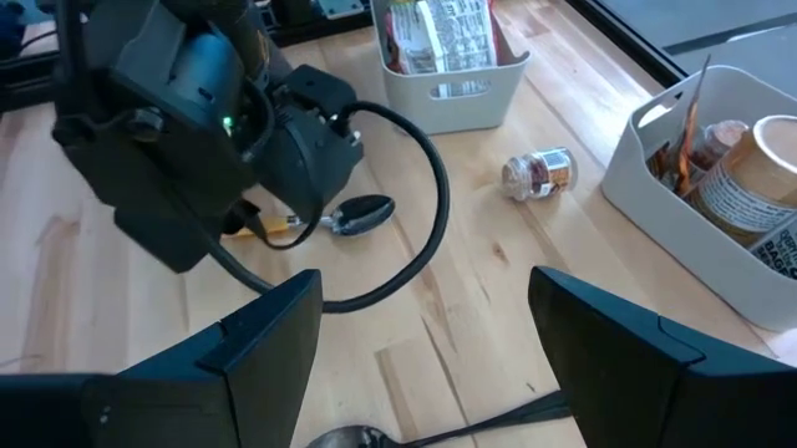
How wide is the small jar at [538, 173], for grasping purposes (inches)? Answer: Looks like 1.6 inches.
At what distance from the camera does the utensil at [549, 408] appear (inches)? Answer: It's 10.9 inches away.
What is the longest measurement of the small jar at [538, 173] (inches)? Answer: I'd guess 2.5 inches.
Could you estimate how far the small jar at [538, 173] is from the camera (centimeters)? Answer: That's 35.0 centimeters.
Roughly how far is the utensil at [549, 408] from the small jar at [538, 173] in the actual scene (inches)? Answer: The distance is about 7.3 inches.
